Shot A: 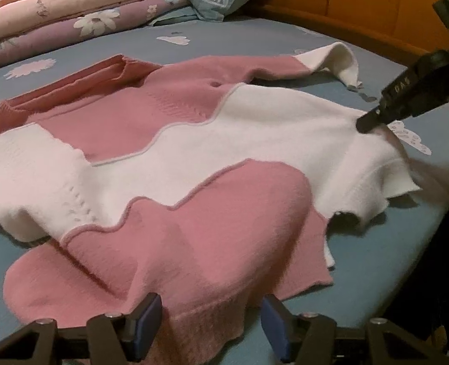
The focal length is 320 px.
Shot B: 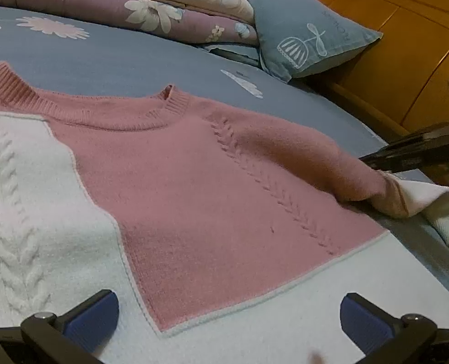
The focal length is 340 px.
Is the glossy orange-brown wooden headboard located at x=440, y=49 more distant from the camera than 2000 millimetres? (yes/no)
No.
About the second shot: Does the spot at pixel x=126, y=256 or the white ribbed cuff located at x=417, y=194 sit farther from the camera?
The white ribbed cuff located at x=417, y=194.
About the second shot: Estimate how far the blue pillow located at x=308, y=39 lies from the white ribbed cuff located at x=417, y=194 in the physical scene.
731 millimetres.
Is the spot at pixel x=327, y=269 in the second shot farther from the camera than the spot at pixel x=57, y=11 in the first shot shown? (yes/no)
No.
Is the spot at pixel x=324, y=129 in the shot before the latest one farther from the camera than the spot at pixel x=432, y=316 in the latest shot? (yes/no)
Yes.
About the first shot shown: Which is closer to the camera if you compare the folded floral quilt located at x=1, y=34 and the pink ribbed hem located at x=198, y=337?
The pink ribbed hem.
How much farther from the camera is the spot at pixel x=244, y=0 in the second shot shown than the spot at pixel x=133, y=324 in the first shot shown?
896 millimetres.
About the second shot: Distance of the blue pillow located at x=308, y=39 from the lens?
962 millimetres.
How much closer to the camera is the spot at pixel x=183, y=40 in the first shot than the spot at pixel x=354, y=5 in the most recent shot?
313 millimetres.
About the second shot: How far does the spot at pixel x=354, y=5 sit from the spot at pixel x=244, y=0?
443 millimetres.
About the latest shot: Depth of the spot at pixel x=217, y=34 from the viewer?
940 millimetres.
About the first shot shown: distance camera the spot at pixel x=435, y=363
58 millimetres.
